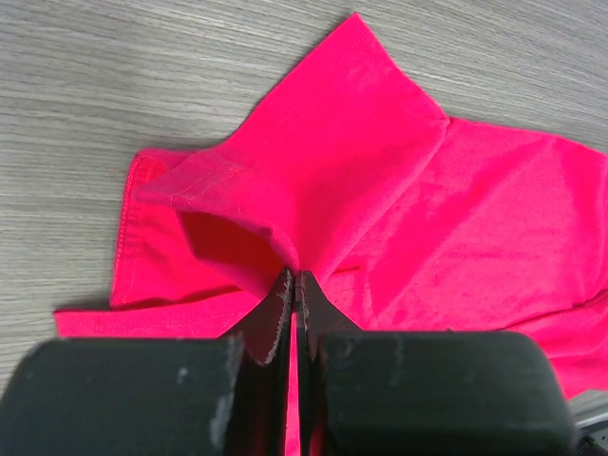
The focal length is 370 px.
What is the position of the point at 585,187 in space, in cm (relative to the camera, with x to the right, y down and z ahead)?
(25.9, -3.9, 34.0)

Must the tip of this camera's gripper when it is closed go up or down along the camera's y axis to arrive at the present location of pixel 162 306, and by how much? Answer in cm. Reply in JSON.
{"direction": "down", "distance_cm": 2.5}

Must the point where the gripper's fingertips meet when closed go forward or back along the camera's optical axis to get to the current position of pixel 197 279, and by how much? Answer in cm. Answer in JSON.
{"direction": "forward", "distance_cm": 6.4}

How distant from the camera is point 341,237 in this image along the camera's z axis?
20.8cm

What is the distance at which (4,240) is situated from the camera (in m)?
0.18

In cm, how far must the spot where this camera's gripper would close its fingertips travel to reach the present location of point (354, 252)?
11.7

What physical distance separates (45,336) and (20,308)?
0.064 ft

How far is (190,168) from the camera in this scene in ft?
0.64

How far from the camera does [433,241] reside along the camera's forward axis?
28.1 centimetres

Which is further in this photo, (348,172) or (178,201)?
(348,172)

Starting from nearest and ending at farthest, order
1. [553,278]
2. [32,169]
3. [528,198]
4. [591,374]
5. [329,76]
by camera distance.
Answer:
[32,169], [329,76], [528,198], [553,278], [591,374]

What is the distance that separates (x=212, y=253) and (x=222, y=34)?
11.5 cm

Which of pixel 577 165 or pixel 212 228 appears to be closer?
pixel 212 228

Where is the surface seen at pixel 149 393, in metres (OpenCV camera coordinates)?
(-0.013, 0.014, 0.031)

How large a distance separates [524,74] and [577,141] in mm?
97

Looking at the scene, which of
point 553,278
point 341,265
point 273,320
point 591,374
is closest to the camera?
point 273,320

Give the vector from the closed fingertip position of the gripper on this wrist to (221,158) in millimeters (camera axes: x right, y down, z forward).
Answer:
(-42, -58, 56)

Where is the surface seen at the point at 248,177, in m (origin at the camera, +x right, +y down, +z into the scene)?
(-0.032, -0.030, 0.210)

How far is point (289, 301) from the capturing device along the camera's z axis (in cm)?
10.9

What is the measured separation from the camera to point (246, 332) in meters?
0.08

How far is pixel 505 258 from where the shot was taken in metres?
0.32

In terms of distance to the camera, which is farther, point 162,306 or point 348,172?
point 348,172

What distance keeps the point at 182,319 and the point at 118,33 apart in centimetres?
15.1

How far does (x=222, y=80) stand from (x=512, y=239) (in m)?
0.27

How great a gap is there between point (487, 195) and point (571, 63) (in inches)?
5.54

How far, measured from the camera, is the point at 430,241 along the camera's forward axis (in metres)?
0.28

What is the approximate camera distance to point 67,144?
0.18 meters
